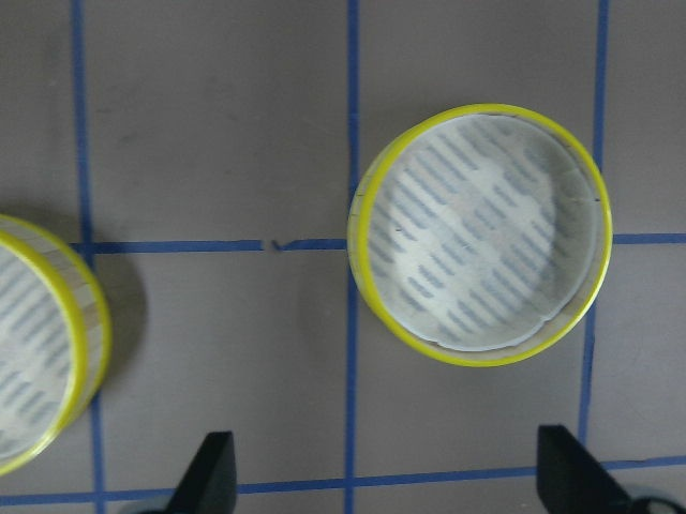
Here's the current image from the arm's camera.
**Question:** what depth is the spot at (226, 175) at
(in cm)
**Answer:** 44.8 cm

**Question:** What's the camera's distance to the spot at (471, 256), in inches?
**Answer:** 17.7 in

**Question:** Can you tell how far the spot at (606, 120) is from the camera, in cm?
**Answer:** 47.2 cm

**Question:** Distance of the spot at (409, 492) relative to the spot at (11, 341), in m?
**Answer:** 0.395 m

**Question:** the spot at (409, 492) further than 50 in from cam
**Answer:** no

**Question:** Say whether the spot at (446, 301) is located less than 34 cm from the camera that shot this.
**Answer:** no

